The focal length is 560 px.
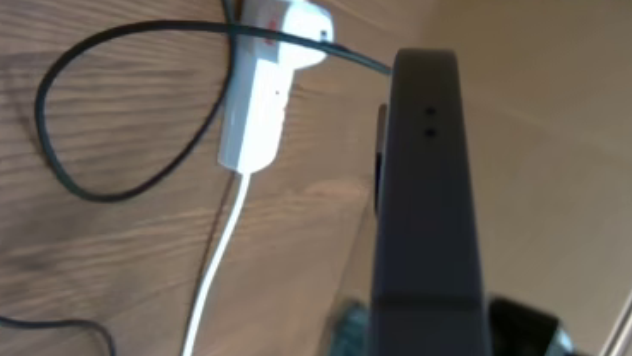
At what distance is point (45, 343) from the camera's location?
398 millimetres

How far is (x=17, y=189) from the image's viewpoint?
336 mm

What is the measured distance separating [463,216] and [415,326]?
0.020m

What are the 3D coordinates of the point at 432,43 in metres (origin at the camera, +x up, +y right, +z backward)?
(0.202, 0.178, -0.840)

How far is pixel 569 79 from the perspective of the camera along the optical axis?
0.756 m

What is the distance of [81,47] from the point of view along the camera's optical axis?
33.0 cm

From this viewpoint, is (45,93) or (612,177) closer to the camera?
(45,93)

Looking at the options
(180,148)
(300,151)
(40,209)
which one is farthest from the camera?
(300,151)

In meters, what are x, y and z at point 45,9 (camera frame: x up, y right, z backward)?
(0.086, -0.138, -0.312)

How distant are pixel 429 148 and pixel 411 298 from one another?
3.0cm

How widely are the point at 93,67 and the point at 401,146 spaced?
0.998 ft

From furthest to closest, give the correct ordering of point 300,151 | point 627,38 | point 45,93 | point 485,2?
point 485,2
point 627,38
point 300,151
point 45,93

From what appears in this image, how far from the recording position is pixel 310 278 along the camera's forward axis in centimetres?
80.6

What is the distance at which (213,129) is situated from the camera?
47.4cm

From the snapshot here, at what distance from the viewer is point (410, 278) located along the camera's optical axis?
71mm

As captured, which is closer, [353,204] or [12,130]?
[12,130]

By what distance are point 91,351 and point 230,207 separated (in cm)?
17.2

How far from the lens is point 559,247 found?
0.782 m

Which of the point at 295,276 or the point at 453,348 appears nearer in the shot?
the point at 453,348

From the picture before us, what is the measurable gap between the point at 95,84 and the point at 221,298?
0.302 meters

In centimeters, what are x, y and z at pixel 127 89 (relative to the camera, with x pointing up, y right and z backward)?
(5.6, -11.9, -38.0)

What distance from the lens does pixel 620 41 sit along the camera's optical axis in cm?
72.2

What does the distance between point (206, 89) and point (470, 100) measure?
0.492m
